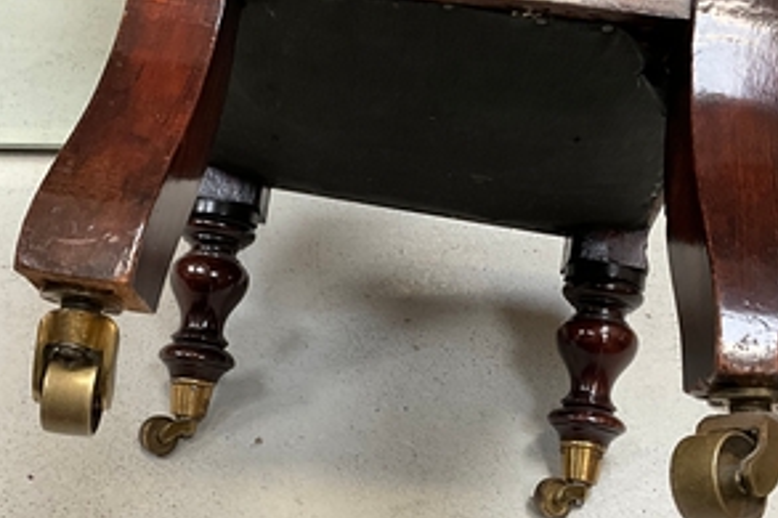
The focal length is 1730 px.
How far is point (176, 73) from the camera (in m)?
0.976
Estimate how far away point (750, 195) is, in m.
0.945
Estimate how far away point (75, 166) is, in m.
0.928
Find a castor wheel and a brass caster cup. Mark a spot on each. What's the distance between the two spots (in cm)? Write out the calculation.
Castor wheel: pixel (728, 468), depth ~ 88.8 cm
Brass caster cup: pixel (75, 370), depth ~ 90.1 cm
Offset in the image plane ~ 34.0 cm
Depth offset = 90.1 - 88.8 = 1.3 cm
Straight-line distance = sqrt(offset in the image plane**2 + depth offset**2) = sqrt(34.0**2 + 1.3**2) = 34.0 cm
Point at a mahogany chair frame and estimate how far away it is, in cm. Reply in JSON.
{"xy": [710, 184], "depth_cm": 95.2}
